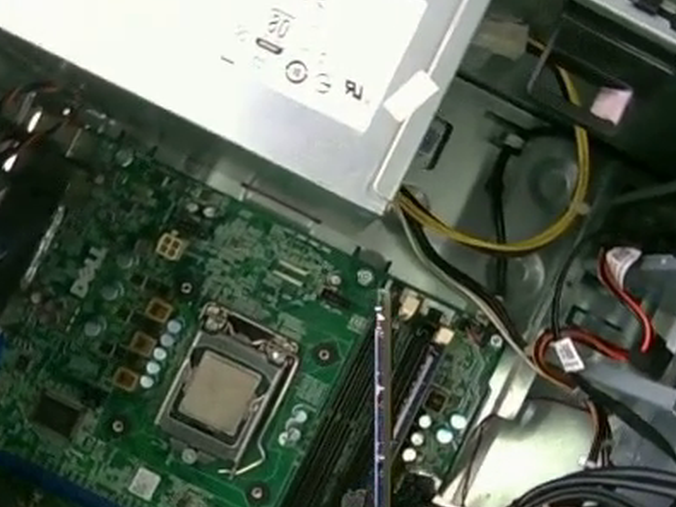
The CPU socket at x=235, y=374 lies at roughly 12.8 inches from the camera.
The green motherboard at x=175, y=353 lies at roughly 13.0 inches from the camera.
From the image, the width of the CPU socket at x=235, y=374 is estimated at 1.9 inches.
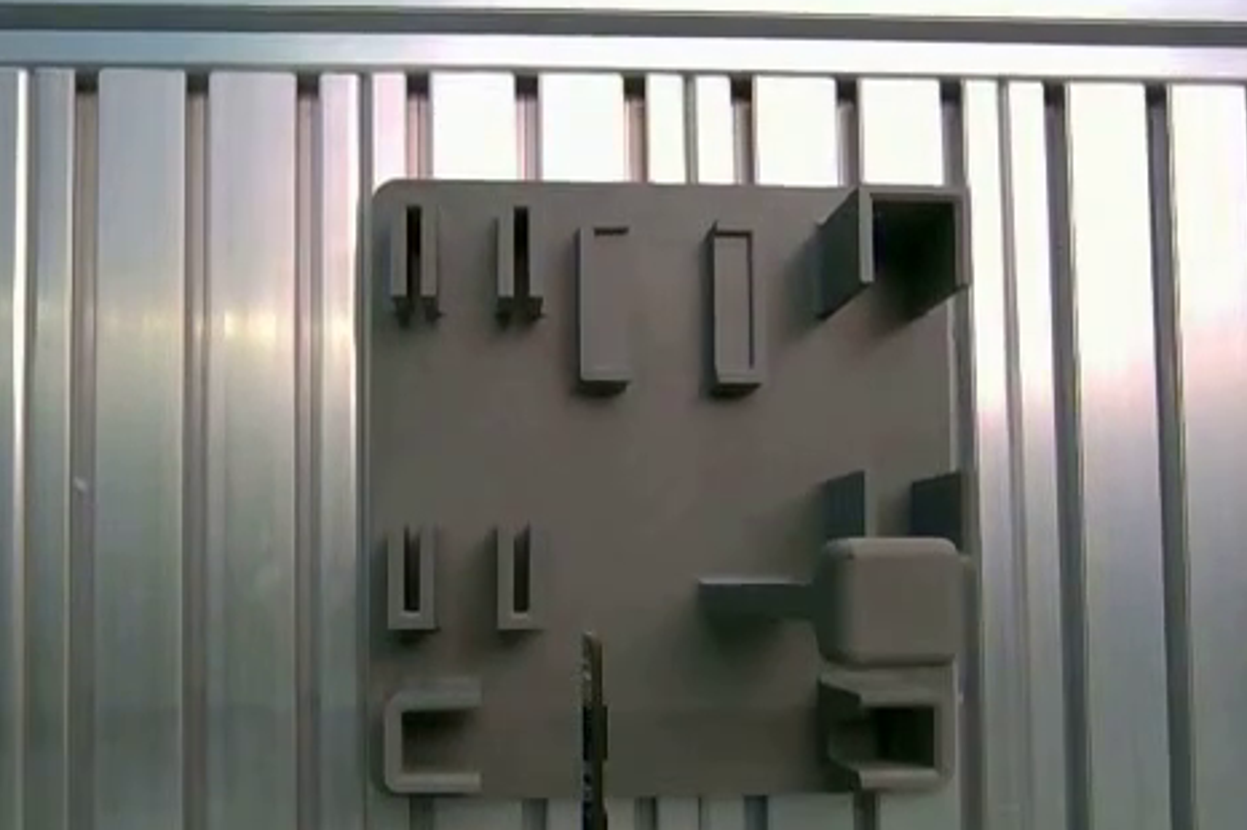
The grey holder tray at x=662, y=408 lies at roughly 14.8 inches from the camera.
From the image, the width of the grey holder tray at x=662, y=408 is estimated at 7.9 inches.
